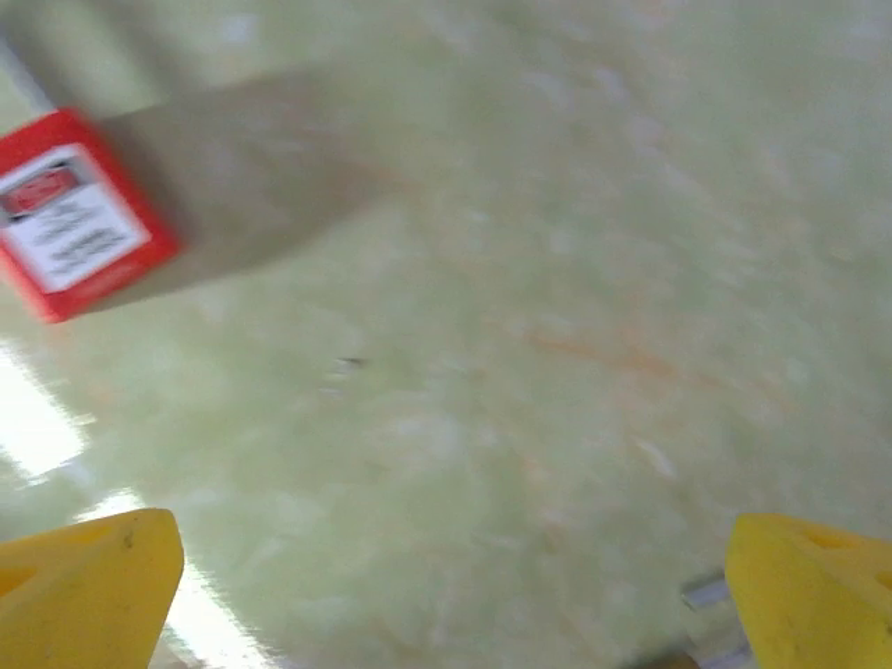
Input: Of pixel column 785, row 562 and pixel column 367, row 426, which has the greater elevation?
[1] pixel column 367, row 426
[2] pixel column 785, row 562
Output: [2]
